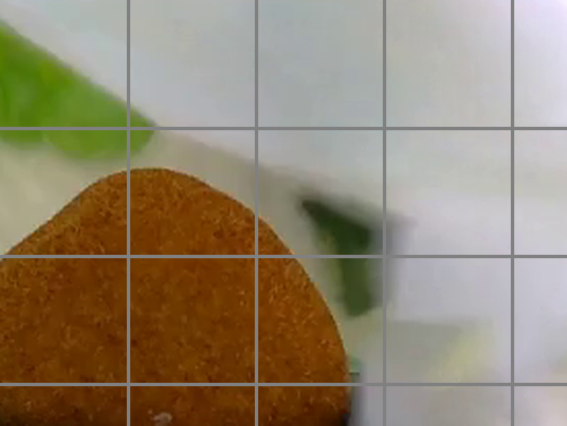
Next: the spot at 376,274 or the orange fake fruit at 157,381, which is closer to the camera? The orange fake fruit at 157,381.
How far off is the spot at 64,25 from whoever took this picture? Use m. 0.153m.
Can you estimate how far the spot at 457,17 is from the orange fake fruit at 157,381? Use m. 0.111m.
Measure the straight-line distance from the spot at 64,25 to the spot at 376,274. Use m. 0.081m.
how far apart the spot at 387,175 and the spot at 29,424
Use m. 0.098m.
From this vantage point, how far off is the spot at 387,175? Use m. 0.175m.
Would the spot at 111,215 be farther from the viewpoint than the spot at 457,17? No.
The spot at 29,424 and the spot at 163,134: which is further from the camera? The spot at 163,134.
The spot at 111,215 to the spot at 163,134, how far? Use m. 0.055m.
